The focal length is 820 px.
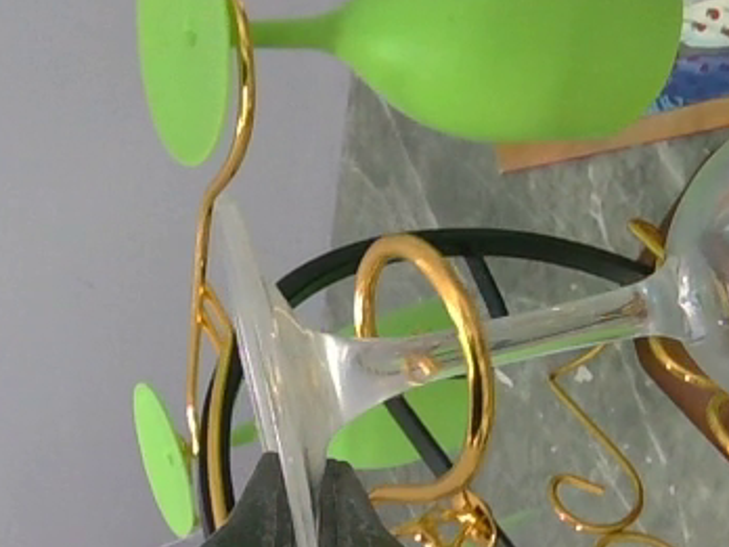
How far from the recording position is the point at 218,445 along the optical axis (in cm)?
25.3

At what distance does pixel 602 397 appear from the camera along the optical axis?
485 mm

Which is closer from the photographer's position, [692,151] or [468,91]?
[468,91]

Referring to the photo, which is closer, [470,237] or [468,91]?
[468,91]

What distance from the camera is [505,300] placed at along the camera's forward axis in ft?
1.758

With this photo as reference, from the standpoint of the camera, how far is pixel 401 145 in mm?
594

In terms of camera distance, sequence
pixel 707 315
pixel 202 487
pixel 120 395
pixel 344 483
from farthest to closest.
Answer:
pixel 120 395 > pixel 202 487 > pixel 707 315 > pixel 344 483

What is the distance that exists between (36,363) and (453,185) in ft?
1.080

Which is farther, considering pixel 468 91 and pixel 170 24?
pixel 468 91

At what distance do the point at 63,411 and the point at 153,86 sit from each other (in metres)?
0.427

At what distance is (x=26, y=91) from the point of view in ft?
1.642

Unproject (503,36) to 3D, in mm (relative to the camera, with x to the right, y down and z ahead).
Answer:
(44, -75, 276)

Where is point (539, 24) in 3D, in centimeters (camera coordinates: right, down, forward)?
(5.6, -8.0, 27.8)

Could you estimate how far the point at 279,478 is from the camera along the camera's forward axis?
12.3 cm

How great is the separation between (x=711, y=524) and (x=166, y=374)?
428 millimetres

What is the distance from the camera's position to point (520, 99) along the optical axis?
0.950 ft

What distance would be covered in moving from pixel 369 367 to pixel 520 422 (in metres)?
0.430

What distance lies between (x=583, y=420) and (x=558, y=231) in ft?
0.365

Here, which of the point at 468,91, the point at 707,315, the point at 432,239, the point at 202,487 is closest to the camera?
the point at 707,315

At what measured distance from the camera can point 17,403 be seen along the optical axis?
0.603m

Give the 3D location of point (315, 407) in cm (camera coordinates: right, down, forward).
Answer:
(-0.8, 2.2, 13.5)

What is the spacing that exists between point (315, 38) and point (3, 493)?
521 mm

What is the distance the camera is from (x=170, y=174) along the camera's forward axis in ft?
1.925
